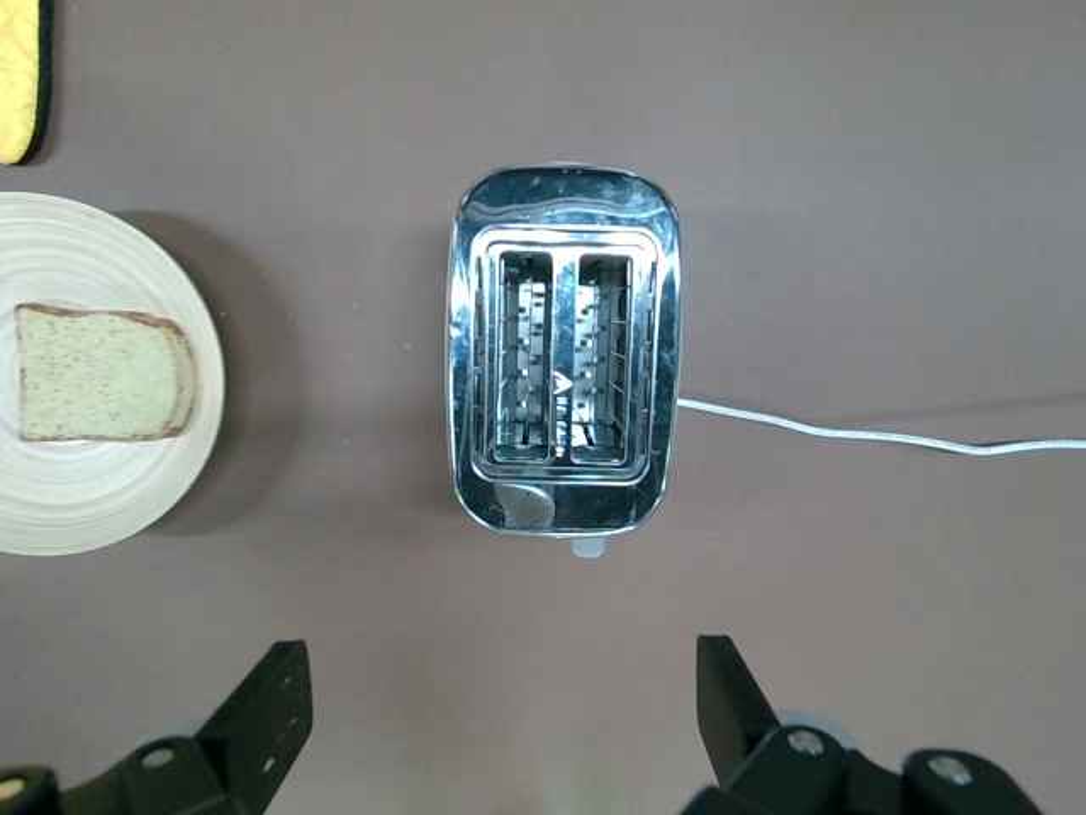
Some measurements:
The width across the bread @ <104, 374> works out to 6.0 inches.
The Euclidean distance from the plate @ <73, 496> to the bread @ <104, 374> measures 4.9 inches.
The bread @ <104, 374> sits 23.0 inches from the camera.
